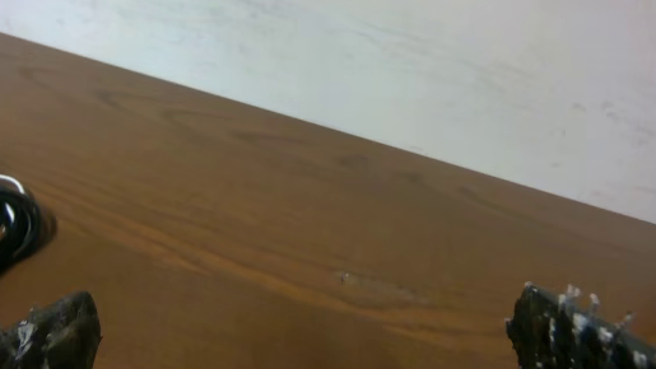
The depth of the spot at (242, 295) is 12.2 inches.
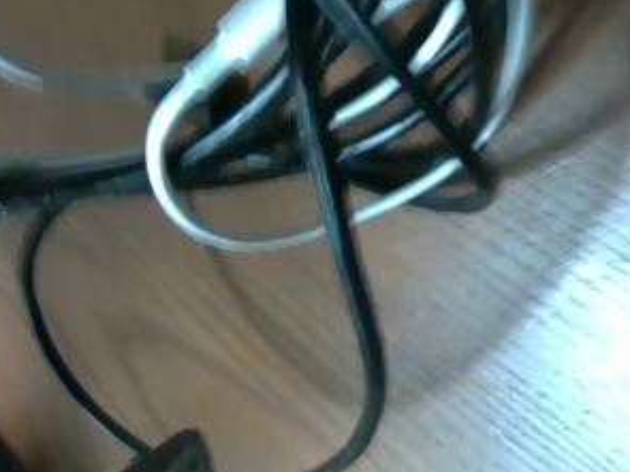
The depth of the spot at (584, 20) is 5.1 inches.
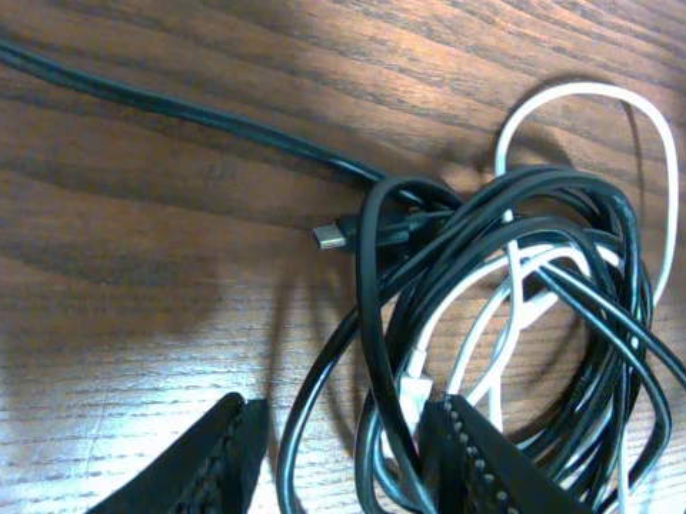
The depth of the spot at (162, 474) is 2.4 inches.
